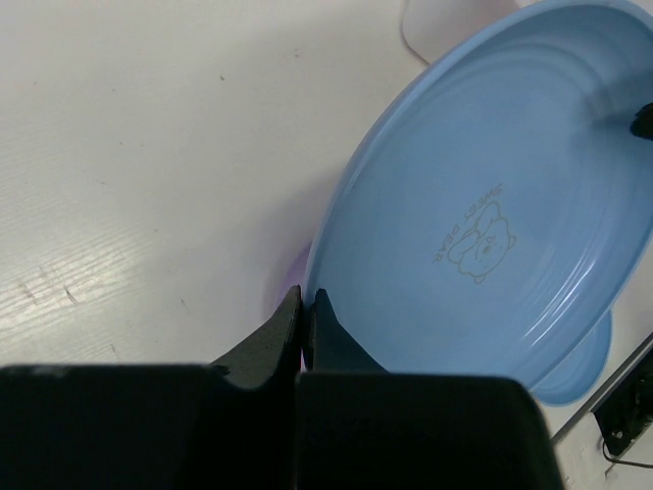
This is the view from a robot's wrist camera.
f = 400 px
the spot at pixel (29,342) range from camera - 12 inches.
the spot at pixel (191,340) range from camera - 13 inches.
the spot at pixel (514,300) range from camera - 9 inches.
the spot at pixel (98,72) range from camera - 13 inches.
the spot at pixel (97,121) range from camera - 13 inches.
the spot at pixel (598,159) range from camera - 8 inches.
